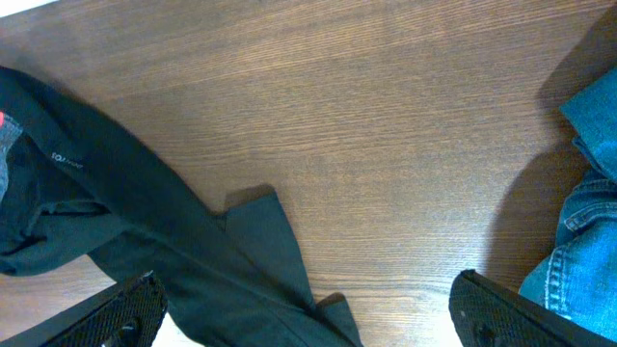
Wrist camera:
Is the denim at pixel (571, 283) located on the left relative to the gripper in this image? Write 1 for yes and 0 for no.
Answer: 0
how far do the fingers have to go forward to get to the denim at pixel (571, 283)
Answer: 12.1 cm.
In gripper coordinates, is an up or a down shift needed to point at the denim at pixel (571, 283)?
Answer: Down.
